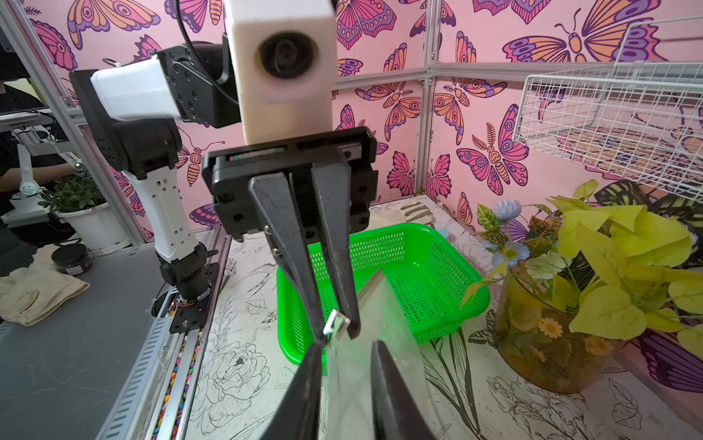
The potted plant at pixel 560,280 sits 33.4 centimeters from the camera.
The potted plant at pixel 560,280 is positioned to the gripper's right.
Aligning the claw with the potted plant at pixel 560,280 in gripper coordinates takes 28.9 centimeters to the right and 13.4 centimeters down.
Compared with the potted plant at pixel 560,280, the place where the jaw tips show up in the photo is lower.
